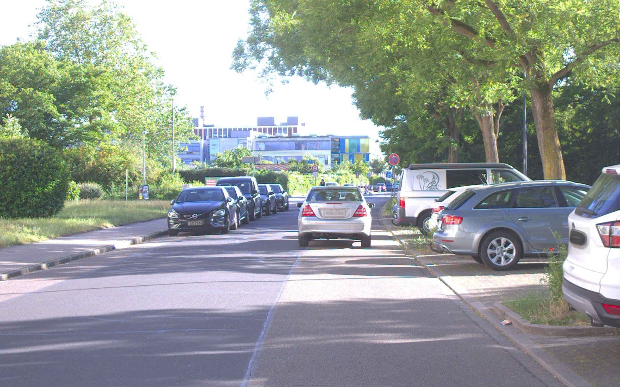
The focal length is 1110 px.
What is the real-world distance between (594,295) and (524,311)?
322cm

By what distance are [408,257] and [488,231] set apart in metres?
3.96

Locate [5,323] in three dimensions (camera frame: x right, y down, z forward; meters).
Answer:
(-3.16, 1.39, 11.58)

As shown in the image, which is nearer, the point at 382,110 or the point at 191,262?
the point at 191,262

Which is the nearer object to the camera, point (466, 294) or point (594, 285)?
point (594, 285)

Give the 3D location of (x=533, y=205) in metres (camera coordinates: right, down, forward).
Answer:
(3.80, 0.27, 18.61)

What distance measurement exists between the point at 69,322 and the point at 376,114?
36.4 metres

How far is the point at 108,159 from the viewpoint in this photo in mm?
76249

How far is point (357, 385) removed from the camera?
816 cm

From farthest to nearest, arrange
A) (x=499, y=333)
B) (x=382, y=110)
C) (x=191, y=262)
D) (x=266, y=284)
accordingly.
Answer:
(x=382, y=110)
(x=191, y=262)
(x=266, y=284)
(x=499, y=333)

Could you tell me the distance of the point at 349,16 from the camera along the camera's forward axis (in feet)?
88.3

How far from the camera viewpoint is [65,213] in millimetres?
36951

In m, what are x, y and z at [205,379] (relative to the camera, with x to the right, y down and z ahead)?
(-0.77, 1.42, 8.30)

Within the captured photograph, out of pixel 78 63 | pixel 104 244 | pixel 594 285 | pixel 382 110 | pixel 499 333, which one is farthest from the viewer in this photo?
pixel 78 63

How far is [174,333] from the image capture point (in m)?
10.6

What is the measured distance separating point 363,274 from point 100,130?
6101 centimetres

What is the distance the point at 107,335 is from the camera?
34.6 ft

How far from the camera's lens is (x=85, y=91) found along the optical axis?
7672cm

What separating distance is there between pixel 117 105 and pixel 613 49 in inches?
2192

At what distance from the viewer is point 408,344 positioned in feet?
33.4

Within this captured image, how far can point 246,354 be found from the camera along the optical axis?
960 centimetres

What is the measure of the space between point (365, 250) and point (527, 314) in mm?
12383

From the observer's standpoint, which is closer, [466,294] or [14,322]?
[14,322]
